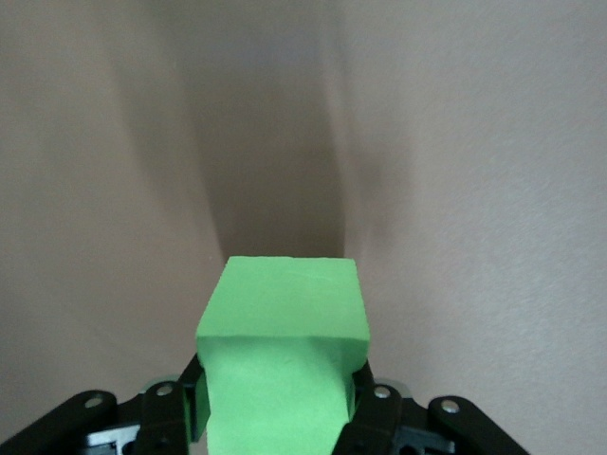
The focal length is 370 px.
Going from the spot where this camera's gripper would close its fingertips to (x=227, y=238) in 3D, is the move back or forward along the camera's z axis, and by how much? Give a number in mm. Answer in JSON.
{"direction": "forward", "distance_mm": 48}

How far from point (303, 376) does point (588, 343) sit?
5.81 inches

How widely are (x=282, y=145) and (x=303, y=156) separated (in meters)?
0.013

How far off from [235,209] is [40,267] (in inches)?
6.45

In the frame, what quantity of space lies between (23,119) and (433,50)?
23.7cm

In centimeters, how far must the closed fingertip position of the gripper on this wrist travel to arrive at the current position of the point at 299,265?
4.7

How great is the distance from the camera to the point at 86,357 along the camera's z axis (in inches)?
10.91

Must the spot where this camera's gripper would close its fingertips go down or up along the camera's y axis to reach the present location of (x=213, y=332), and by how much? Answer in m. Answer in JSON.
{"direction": "up", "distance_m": 0.028}

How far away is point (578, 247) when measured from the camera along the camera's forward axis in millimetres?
165

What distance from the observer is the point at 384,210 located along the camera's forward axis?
7.23 inches

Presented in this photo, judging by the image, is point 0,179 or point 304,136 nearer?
point 304,136

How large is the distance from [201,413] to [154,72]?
0.545ft

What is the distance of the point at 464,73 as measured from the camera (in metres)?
0.155

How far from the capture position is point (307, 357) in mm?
123

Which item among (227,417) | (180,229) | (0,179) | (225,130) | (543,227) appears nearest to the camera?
(227,417)

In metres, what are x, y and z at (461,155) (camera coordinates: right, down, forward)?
(0.070, -0.034, 0.166)

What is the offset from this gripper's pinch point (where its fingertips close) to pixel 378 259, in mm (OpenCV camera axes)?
(48, -48, 28)

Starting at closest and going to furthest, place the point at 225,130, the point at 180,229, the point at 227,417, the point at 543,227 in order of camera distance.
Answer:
the point at 227,417 → the point at 543,227 → the point at 225,130 → the point at 180,229

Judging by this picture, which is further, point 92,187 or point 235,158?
point 92,187

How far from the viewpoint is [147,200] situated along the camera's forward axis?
218 mm

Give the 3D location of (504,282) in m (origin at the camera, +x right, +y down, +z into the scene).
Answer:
(0.097, 0.025, 0.179)

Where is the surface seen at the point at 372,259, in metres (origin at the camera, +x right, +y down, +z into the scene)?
(0.035, 0.015, 0.193)

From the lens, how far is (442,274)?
186 millimetres

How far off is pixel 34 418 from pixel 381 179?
1.176ft

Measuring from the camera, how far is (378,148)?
175 mm

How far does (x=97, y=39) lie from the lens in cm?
19.3
